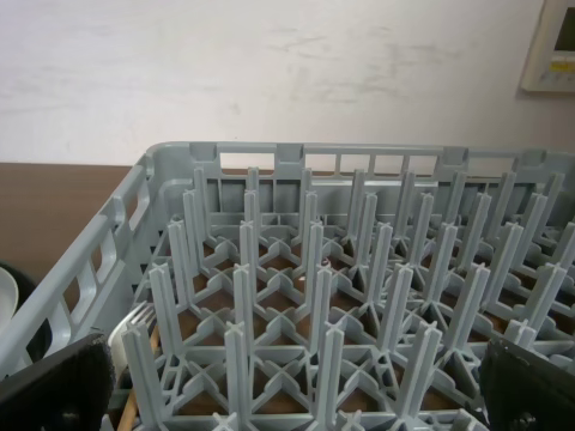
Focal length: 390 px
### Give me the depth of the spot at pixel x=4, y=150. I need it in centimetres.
62.0 cm.

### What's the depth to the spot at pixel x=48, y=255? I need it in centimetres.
41.8 cm.

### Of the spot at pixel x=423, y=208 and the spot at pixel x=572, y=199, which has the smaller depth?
The spot at pixel x=423, y=208.

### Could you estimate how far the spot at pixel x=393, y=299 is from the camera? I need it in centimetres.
28.5 cm.

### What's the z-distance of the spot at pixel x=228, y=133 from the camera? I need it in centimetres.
60.6 cm.

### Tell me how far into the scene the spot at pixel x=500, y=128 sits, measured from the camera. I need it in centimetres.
60.2 cm.

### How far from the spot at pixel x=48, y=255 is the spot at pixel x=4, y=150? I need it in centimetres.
31.6 cm.

